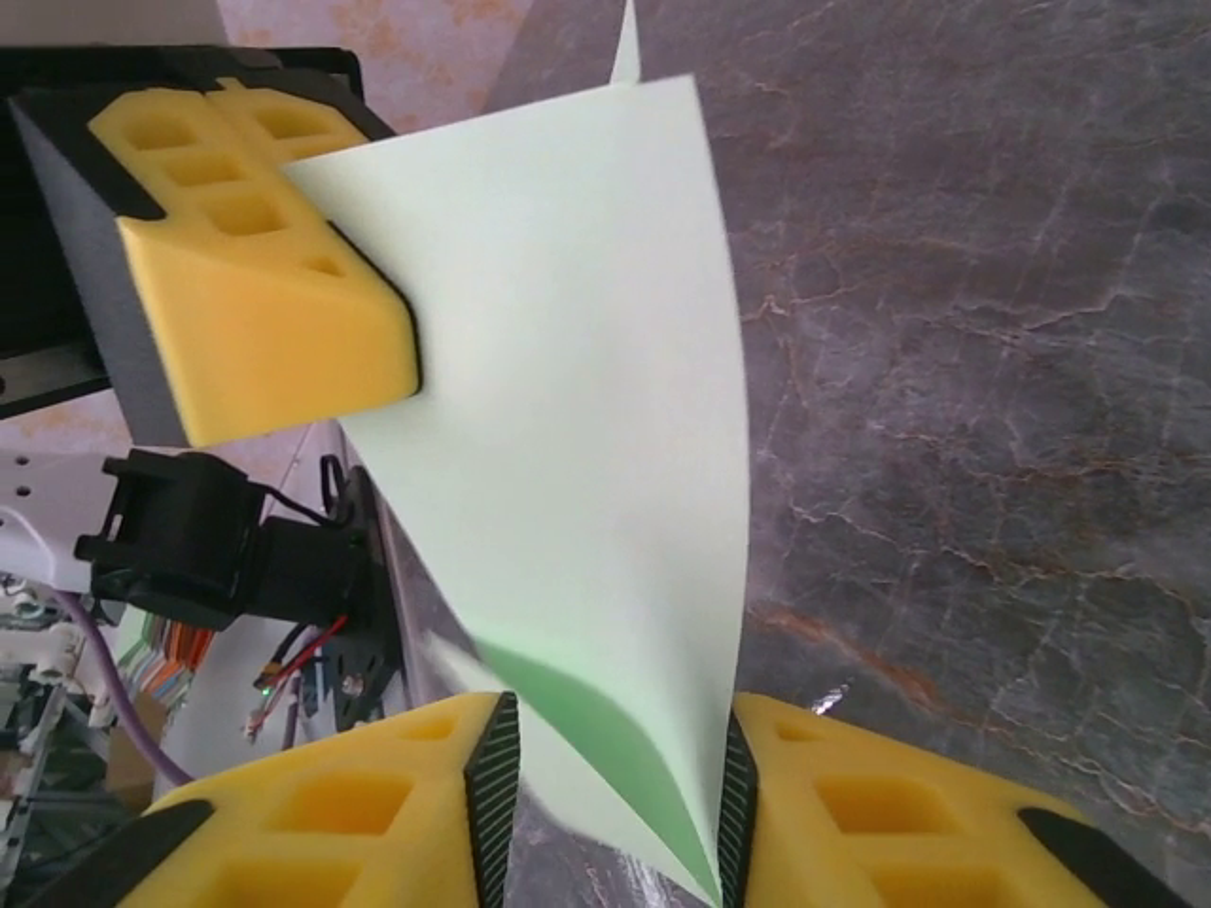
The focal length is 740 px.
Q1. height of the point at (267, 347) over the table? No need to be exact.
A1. 15 cm

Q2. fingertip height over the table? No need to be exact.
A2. 10 cm

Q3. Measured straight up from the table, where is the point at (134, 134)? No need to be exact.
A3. 17 cm

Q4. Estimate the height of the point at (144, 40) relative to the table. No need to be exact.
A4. 18 cm

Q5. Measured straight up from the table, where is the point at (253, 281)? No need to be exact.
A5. 15 cm

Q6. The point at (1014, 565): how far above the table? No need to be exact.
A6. 0 cm

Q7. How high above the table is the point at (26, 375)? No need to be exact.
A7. 18 cm

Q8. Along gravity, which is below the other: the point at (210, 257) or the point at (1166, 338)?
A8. the point at (1166, 338)

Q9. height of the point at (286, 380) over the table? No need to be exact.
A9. 14 cm

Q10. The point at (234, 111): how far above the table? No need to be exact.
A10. 16 cm

